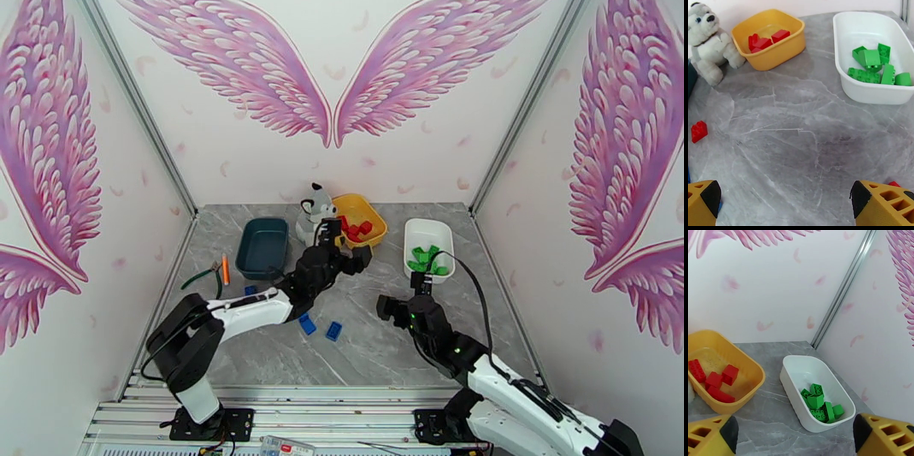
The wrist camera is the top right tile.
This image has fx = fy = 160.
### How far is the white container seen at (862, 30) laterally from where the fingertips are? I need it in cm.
right: 19.8

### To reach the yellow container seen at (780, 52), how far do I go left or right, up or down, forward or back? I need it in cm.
left: 0.9, up: 5.7 and forward: 28.1

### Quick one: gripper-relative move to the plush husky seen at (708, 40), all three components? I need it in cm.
left: 18.8, up: 9.8 and forward: 30.7

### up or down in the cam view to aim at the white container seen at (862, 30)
up

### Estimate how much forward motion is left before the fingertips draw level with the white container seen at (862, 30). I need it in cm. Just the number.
32.2

